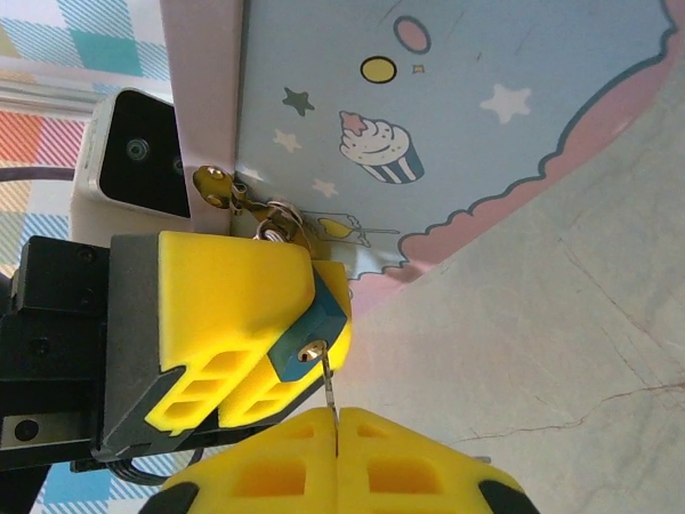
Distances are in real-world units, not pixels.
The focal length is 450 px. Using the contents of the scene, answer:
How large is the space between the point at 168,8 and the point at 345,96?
0.032 metres

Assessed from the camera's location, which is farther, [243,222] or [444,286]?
[444,286]

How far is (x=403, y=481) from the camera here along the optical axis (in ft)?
0.239

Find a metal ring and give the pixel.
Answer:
[274, 230]

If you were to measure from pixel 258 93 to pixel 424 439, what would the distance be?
70 mm

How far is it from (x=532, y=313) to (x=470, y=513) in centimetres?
12.2

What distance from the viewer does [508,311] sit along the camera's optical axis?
0.179 meters

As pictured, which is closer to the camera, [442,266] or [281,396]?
[281,396]

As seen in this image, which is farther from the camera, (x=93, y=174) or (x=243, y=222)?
(x=93, y=174)

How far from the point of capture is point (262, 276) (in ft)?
0.349

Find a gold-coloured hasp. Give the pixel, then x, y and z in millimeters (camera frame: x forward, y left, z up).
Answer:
(215, 185), at (120, 34, 19)

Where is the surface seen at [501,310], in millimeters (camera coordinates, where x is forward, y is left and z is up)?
(183, -65, -22)

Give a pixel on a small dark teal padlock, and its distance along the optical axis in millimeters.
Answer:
(317, 326), 106 millimeters

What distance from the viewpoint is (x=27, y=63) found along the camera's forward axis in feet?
2.259

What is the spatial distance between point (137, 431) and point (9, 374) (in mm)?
42

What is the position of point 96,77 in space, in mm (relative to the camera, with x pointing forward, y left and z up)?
(726, 406, 297)

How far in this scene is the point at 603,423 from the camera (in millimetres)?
132

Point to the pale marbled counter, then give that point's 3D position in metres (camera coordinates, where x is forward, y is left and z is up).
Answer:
(563,366), at (0.149, -0.073, -0.036)

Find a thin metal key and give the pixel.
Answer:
(329, 390)

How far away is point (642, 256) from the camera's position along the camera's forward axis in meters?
0.125

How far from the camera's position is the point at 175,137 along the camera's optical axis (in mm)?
169

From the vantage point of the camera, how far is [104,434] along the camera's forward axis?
4.54 inches
